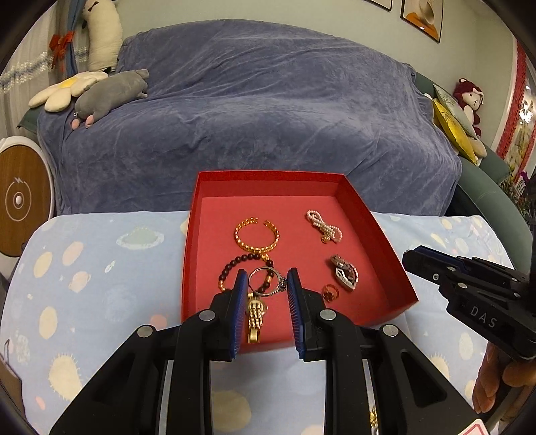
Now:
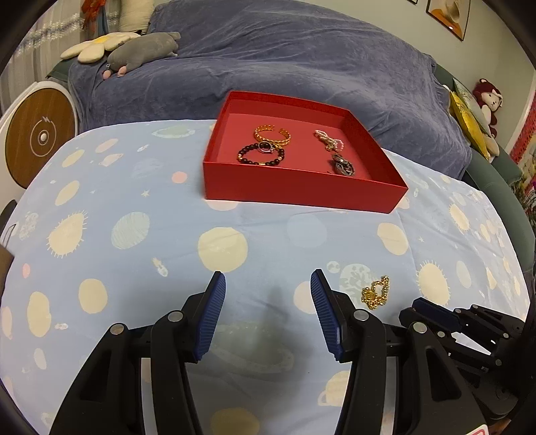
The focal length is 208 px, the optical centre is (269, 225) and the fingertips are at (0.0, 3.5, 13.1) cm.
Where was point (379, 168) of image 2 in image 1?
[385, 264]
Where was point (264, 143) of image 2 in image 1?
[248, 253]
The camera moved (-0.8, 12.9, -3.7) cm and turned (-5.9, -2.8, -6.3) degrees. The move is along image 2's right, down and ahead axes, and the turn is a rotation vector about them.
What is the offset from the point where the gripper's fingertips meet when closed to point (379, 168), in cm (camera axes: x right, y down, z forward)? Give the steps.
Match in image 1: (385, 264)
Lens distortion: too large to triangulate
Depth by eye ≈ 27.1 cm
Right of the camera ≈ 16.5 cm
Down from the camera ≈ -8.5 cm
From the fingertips = (right, down, depth) − fingertips = (16.5, -8.5, 27.1) − (0.0, 3.5, 13.1) = (16.5, -12.0, 14.0) cm
If I closed now, would that point be between the fingertips? no
